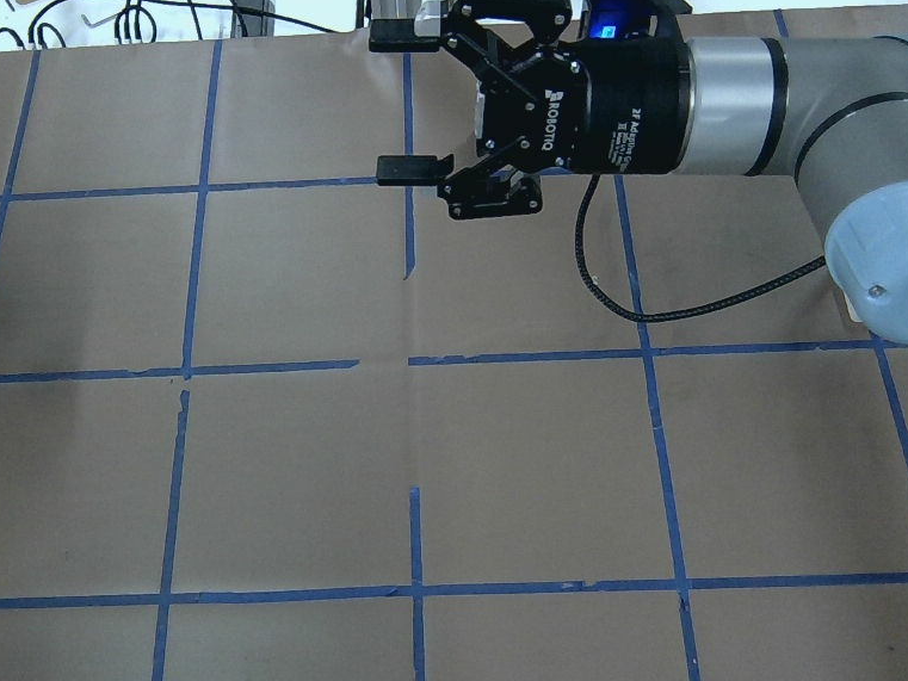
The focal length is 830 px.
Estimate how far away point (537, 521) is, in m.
0.803
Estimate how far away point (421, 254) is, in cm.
94.1
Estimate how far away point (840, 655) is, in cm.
74.2
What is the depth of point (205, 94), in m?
1.049
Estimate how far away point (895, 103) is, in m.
0.410
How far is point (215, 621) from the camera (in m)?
0.781
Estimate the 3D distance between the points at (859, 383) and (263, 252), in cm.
64.7
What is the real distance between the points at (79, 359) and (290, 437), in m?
0.253
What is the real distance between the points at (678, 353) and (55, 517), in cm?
65.7
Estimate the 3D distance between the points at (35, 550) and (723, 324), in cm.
74.1
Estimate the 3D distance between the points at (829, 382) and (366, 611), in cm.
51.9
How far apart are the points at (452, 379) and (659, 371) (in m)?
0.214
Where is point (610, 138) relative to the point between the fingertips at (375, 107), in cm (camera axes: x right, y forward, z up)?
12.8, -3.4, -2.8
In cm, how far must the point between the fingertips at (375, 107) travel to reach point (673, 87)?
16.5
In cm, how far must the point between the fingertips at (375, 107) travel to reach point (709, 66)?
18.3
